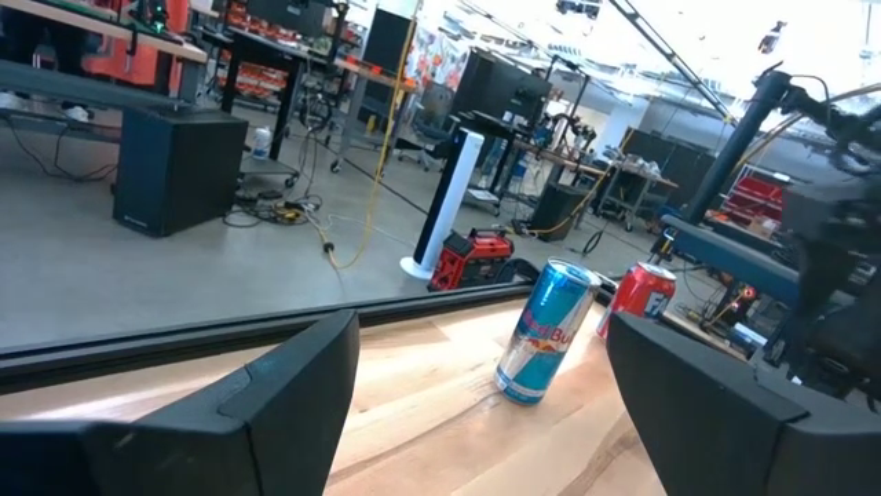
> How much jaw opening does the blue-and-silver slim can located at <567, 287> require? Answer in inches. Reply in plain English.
The blue-and-silver slim can located at <567, 287> is roughly 1.9 in across.
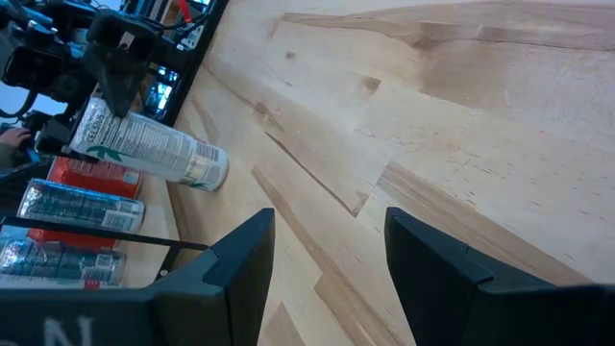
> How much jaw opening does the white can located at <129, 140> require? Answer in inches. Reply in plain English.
The white can located at <129, 140> is roughly 2.1 in across.
